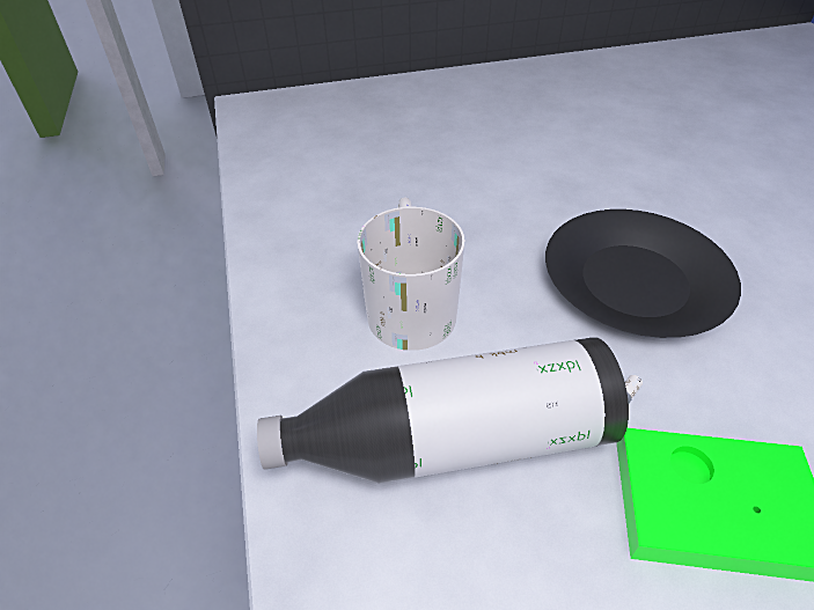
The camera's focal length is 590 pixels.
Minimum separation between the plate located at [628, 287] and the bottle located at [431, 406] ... 46 millimetres
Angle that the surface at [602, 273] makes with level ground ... 0°
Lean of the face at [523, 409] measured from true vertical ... 51°
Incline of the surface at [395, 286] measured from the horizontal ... 89°
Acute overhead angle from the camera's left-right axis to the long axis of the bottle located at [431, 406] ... 10°
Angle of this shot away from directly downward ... 44°
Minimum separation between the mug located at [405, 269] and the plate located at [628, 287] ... 77 millimetres
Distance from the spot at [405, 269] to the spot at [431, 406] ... 170 millimetres
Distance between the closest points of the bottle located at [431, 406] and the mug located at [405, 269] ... 46 millimetres
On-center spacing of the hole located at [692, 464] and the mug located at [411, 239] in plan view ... 221 millimetres
